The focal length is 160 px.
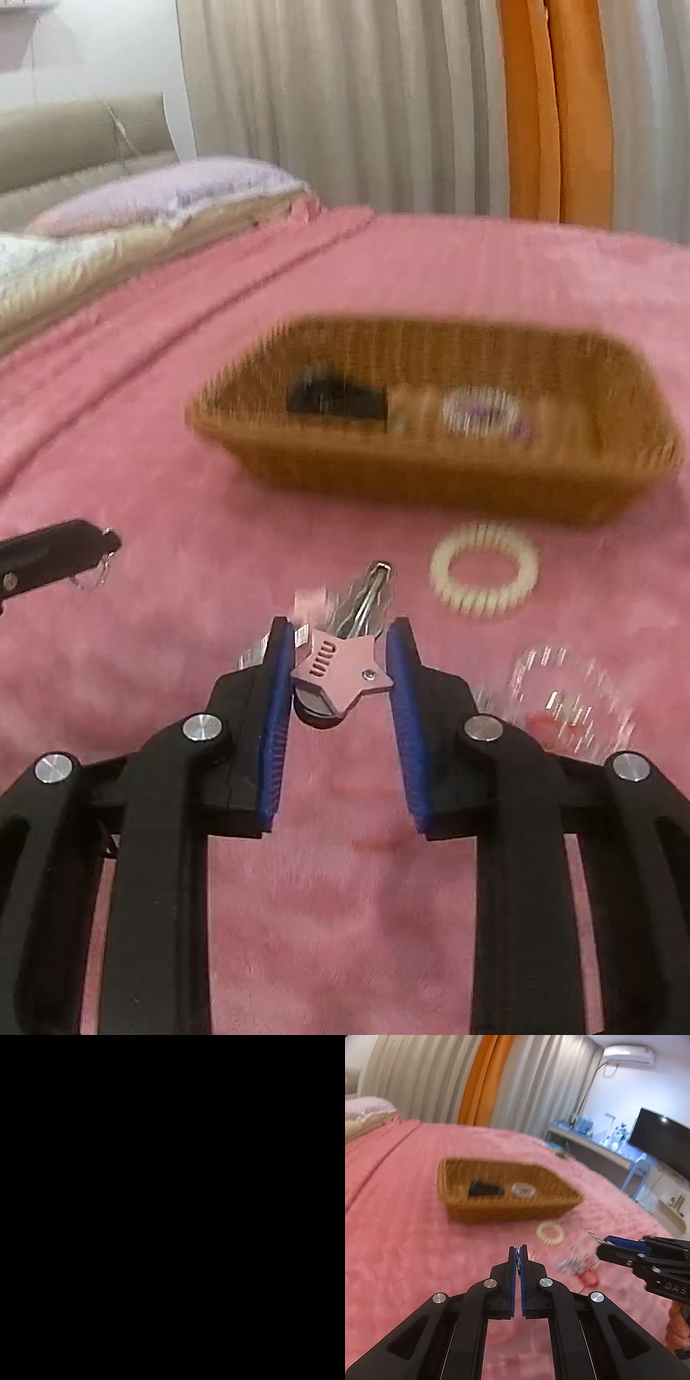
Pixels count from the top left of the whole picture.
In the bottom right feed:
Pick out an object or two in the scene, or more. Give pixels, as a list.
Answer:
- thin silver chain [518, 1261]

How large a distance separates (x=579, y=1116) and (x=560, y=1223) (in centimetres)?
239.2

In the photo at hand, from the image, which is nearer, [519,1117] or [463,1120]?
[463,1120]

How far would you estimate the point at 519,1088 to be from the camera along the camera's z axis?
1.709m

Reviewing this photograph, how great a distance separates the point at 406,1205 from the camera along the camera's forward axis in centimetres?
25.1

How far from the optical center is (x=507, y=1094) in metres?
1.705

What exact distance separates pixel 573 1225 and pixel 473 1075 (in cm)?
199.8

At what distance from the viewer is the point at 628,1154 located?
62.75 inches

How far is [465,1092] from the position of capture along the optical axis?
149.3cm

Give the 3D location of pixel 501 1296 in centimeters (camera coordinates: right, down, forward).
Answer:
(-0.8, 4.3, 7.1)

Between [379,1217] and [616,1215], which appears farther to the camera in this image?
[616,1215]

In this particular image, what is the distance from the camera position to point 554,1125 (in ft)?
6.699

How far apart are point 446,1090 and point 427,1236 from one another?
6.278 feet

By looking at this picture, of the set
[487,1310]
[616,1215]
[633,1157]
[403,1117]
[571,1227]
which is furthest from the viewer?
[633,1157]

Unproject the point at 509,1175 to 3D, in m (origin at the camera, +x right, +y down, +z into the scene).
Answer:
(-0.019, -0.082, 0.414)

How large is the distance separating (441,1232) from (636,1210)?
0.745 m

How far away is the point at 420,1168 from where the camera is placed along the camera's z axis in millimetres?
385

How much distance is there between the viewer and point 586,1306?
0.063 metres
